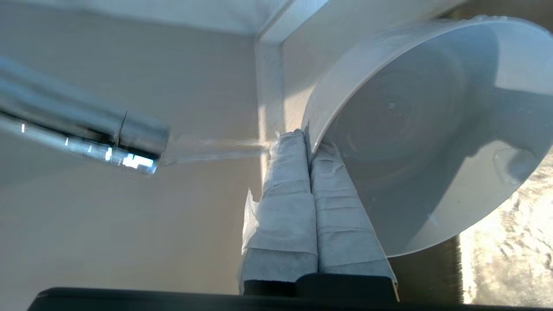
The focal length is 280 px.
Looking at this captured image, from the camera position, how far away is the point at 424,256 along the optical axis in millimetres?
435

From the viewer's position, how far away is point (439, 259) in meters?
0.444
